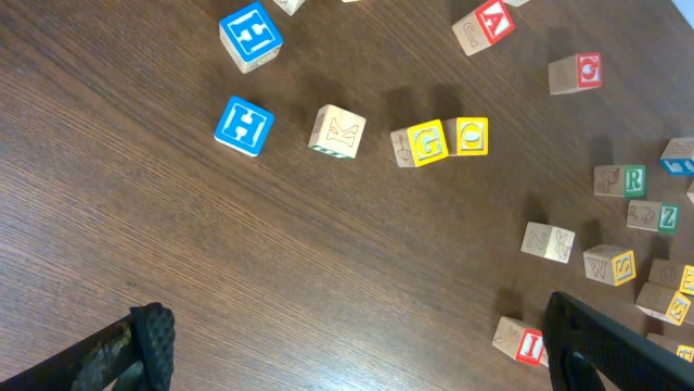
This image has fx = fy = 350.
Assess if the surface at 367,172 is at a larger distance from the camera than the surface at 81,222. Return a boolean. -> true
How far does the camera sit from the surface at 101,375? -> 6.8 cm
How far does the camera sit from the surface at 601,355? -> 7.1 cm
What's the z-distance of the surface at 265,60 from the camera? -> 25.0 cm
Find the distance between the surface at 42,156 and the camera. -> 22.1 cm
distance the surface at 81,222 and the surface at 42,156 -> 4.7 cm
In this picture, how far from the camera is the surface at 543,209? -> 35.2 cm
